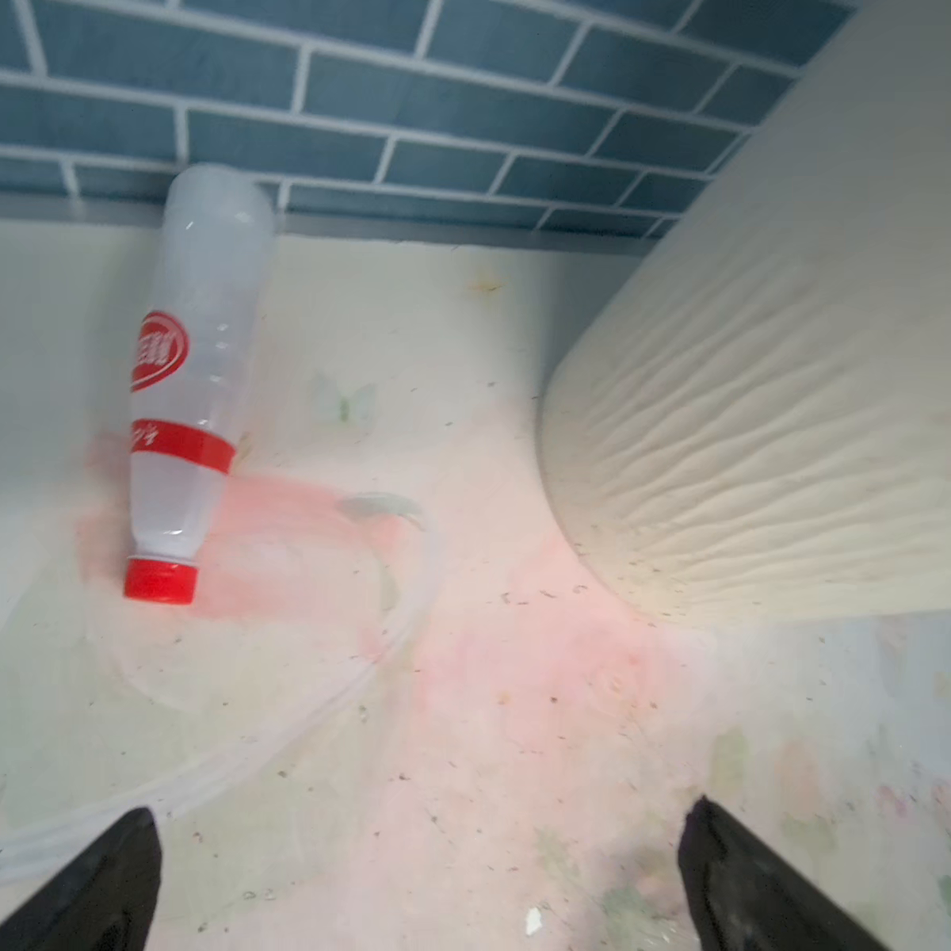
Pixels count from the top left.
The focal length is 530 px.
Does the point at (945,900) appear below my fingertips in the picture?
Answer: Yes
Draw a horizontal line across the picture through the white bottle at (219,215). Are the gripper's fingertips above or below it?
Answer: Below
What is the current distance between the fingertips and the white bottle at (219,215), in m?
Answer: About 0.276 meters
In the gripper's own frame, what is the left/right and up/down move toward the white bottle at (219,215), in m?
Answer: 0.102 meters to the left, 0.090 meters up
